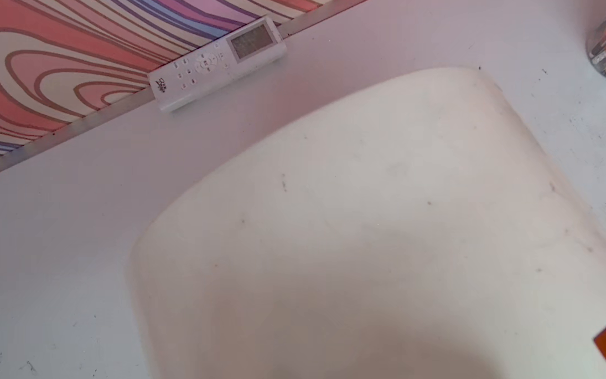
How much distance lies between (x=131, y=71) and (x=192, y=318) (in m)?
0.415

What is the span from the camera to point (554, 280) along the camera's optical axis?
0.339 feet

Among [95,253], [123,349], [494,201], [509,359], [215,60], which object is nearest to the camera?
[509,359]

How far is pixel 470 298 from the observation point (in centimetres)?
10.2

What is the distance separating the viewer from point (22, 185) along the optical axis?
0.465m

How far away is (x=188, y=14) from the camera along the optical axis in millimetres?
444

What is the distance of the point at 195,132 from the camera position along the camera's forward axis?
443 millimetres

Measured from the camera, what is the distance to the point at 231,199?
0.430 ft

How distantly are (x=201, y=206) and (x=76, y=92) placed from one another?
41.2 cm

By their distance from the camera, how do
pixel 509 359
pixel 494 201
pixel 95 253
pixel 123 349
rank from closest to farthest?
1. pixel 509 359
2. pixel 494 201
3. pixel 123 349
4. pixel 95 253

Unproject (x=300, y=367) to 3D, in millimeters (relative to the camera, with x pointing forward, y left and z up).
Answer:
(108, 0, -49)

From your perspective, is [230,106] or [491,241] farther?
[230,106]

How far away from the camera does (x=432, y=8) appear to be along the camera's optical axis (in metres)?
0.436

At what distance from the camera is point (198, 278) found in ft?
0.430

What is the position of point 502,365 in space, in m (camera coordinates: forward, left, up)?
(0.095, -0.056, -0.046)

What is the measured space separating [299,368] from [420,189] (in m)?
0.064

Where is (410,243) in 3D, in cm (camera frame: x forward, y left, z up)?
(11.1, -3.4, -1.6)

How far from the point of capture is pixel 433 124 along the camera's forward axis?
0.422 ft

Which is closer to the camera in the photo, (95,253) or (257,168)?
(257,168)

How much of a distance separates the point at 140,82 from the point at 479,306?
1.578 ft

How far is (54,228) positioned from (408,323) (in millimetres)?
441

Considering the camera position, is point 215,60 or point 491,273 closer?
point 491,273

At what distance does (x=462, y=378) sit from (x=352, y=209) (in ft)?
0.184
